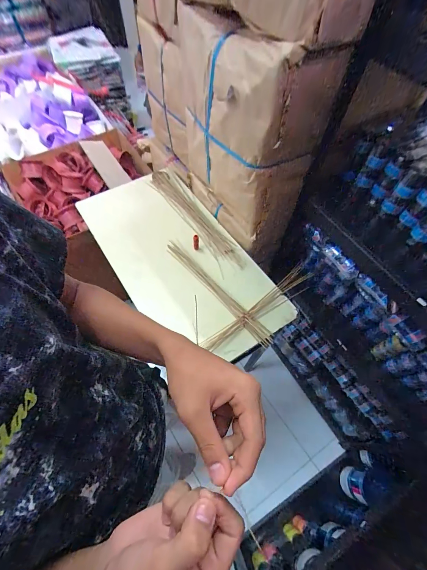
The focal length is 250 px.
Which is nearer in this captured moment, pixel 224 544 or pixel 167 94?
pixel 224 544

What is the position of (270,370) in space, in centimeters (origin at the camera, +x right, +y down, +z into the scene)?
(32.4, 50.1, 140.0)

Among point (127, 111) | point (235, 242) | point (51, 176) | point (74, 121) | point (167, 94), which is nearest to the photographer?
point (235, 242)

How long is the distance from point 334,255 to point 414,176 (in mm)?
253

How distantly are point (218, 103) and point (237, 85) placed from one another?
0.082m

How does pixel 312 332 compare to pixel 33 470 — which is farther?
pixel 312 332

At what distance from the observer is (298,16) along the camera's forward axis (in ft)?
1.534

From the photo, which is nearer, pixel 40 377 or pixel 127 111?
pixel 40 377

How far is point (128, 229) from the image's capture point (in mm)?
940

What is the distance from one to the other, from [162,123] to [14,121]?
1184 mm

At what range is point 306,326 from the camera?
105.6cm

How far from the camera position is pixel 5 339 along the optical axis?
0.185m

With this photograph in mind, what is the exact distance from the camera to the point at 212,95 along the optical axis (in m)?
0.635

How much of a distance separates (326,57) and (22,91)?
2013 mm

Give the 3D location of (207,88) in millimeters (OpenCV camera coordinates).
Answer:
(-15, -442, 645)

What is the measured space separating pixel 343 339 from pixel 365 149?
0.612m

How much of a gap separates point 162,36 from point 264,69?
58.7 centimetres

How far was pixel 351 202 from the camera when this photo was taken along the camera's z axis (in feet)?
2.552

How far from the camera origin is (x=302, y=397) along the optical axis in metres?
1.293

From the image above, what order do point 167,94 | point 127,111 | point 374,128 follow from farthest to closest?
1. point 127,111
2. point 167,94
3. point 374,128

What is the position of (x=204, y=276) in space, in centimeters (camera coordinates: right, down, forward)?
(-2.9, -1.8, 81.5)

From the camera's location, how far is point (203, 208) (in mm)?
980

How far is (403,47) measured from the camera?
1.714ft
